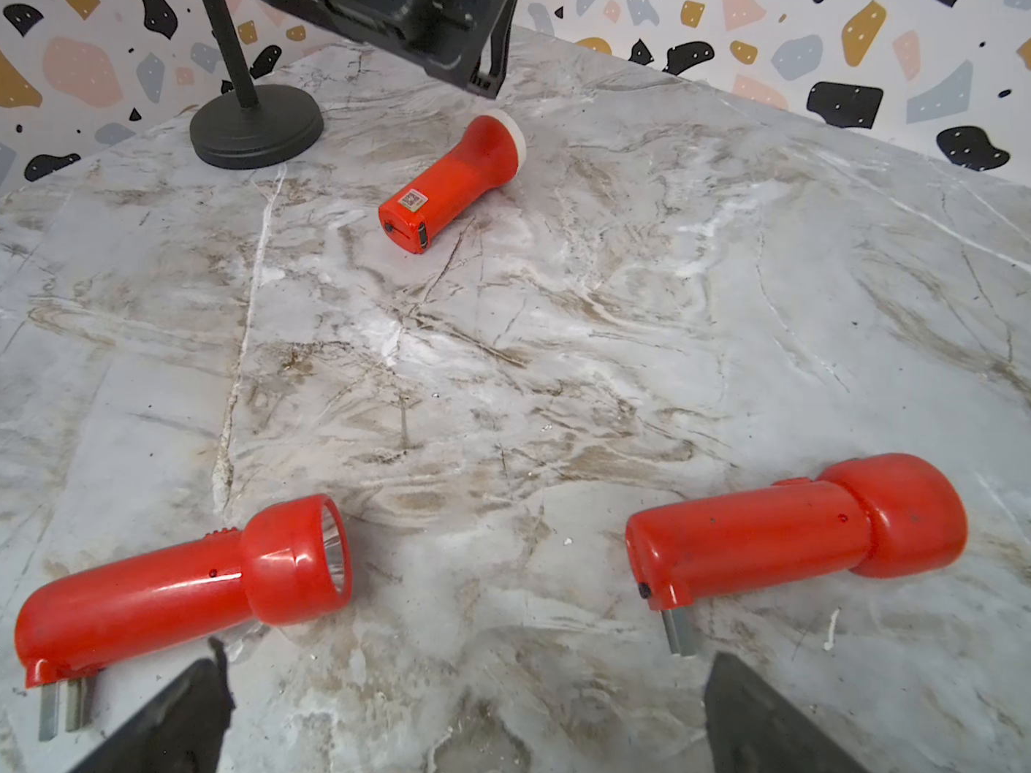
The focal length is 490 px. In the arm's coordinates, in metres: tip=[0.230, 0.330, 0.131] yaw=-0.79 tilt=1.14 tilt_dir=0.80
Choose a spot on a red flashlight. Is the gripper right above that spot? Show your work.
Red flashlight: pixel (483, 163)
Going straight down, the gripper lands at: (480, 752)
Gap right in the picture ≈ 0.007 m
Gap up in the picture ≈ 0.325 m
Picture right, in the arm's axes = (cos(yaw), sin(yaw)) = (cos(-0.79), sin(-0.79)) = (0.704, -0.710)
Picture up, in the arm's axes = (-sin(yaw), cos(yaw)) = (0.710, 0.704)
Move = gap right * picture right + gap up * picture up = 0.007 * (0.704, -0.710) + 0.325 * (0.710, 0.704) = (0.236, 0.224) m
Goal = tip + move = (0.230, 0.330) + (0.236, 0.224) = (0.466, 0.554) m
Length of the move = sqrt(0.236^2 + 0.224^2) = 0.325 m
Lined up (within 0.02 m)? 0.325 >= 0.02, so no
